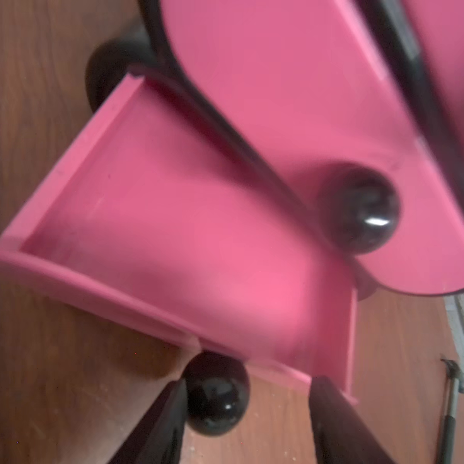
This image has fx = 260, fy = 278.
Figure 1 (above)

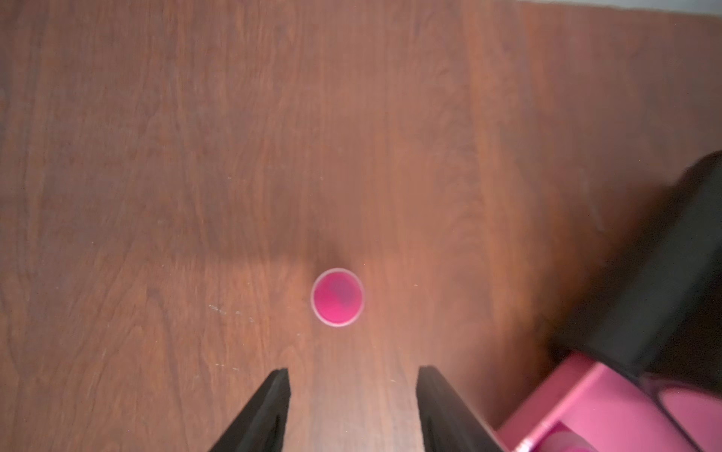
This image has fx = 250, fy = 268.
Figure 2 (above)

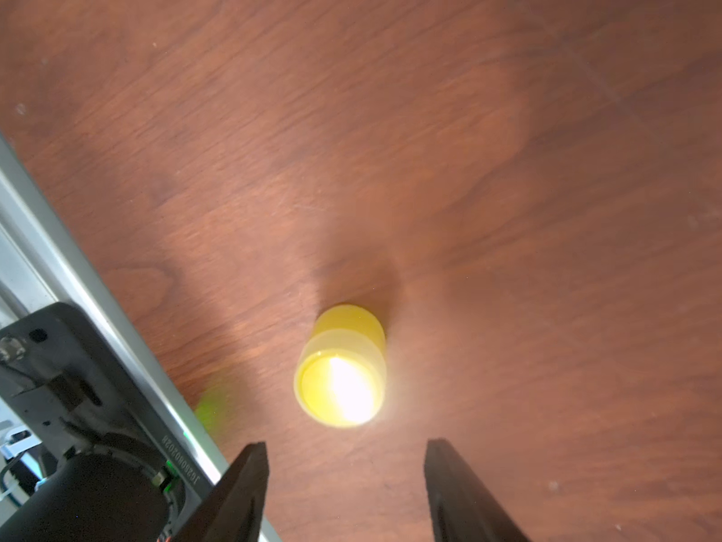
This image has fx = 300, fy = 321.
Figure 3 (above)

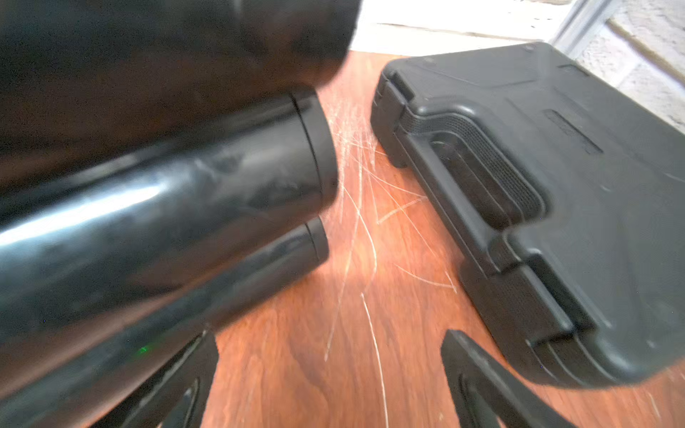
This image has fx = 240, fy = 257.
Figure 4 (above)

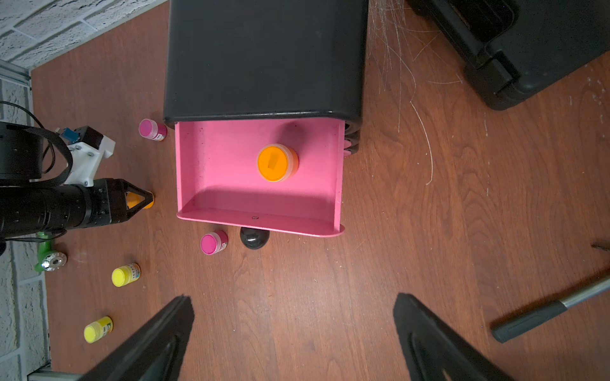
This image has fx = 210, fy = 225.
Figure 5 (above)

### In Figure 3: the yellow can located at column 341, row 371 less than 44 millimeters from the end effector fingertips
Yes

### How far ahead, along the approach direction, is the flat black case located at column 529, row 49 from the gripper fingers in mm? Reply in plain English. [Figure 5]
The flat black case located at column 529, row 49: 198 millimeters.

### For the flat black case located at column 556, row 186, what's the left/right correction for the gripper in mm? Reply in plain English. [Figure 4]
About 136 millimeters right.

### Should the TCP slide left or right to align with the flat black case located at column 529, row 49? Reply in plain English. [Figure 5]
I'd say right.

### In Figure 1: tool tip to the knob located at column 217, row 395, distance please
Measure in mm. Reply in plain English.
Roughly 14 millimeters.

